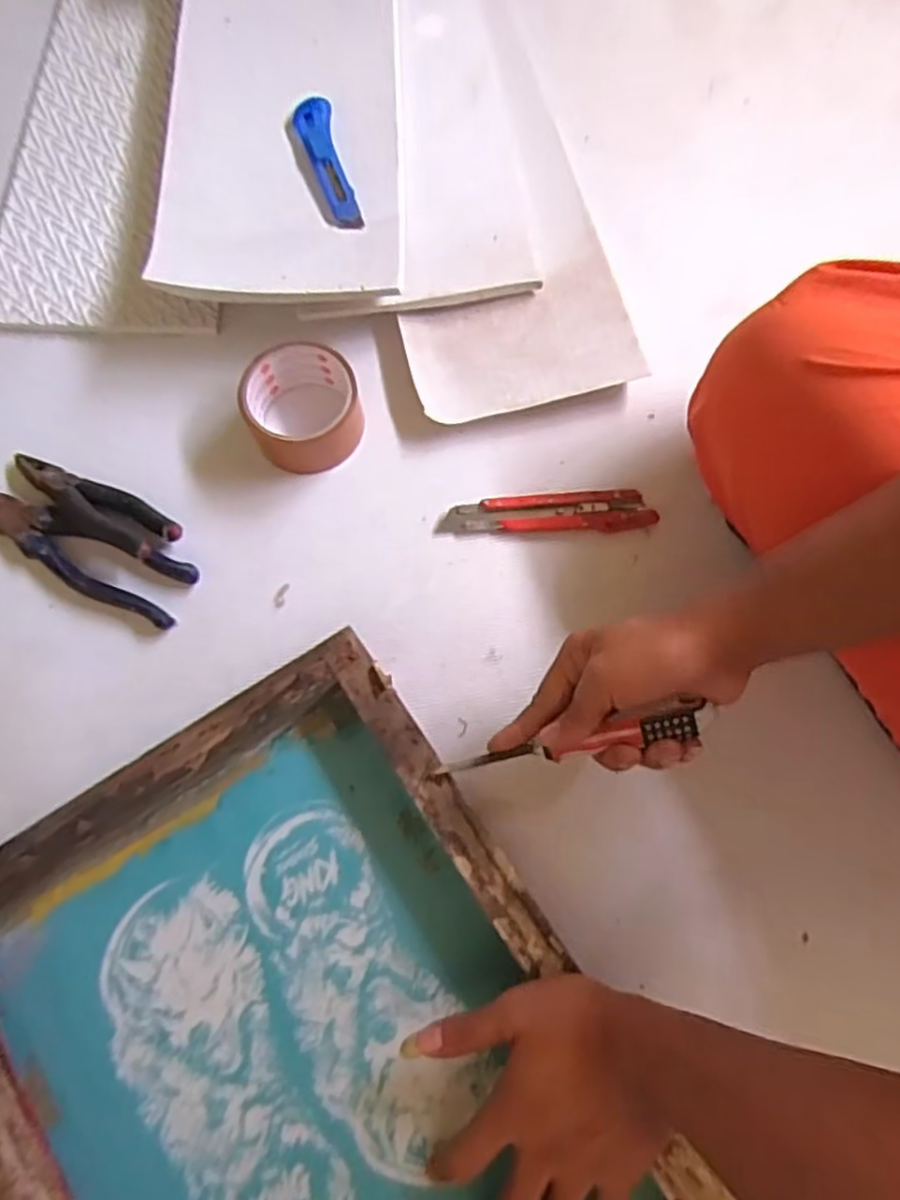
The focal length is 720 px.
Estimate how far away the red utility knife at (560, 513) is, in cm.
56.6
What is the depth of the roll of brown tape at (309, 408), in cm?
56.4
